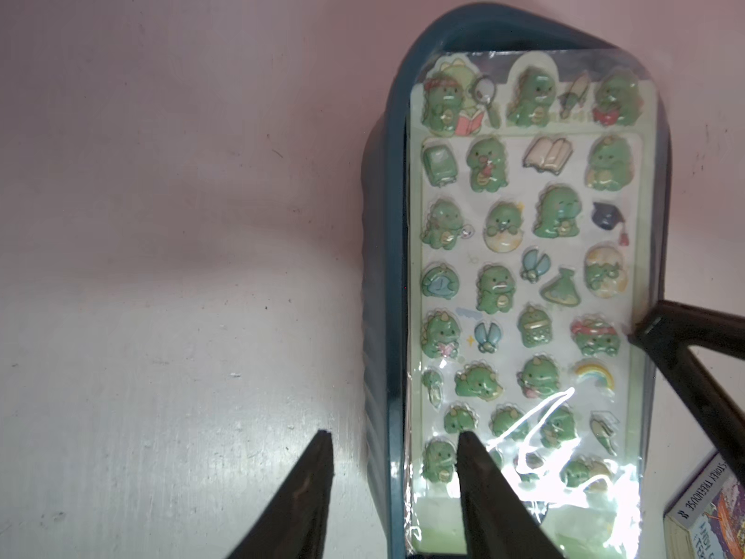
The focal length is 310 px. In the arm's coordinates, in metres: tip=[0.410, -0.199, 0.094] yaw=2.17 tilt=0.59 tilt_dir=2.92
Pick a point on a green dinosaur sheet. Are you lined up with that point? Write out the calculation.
Green dinosaur sheet: pixel (524, 242)
Spot straight below the gripper: (328, 366)
Offset right in the image ~ 0.069 m
Offset up in the image ~ 0.061 m
Image right, in the arm's axes = (cos(yaw), sin(yaw)) = (cos(2.17), sin(2.17)) = (-0.564, 0.826)
Image up, in the arm's axes = (-sin(yaw), cos(yaw)) = (-0.826, -0.564)
Move = offset right * image right + offset up * image up = 0.069 * (-0.564, 0.826) + 0.061 * (-0.826, -0.564) = (-0.089, 0.023) m
Goal = tip + move = (0.410, -0.199) + (-0.089, 0.023) = (0.321, -0.176) m
Distance to move = sqrt((-0.089)**2 + 0.023**2) = 0.092 m
Lined up (within 0.02 m)? 0.092 >= 0.02, so no
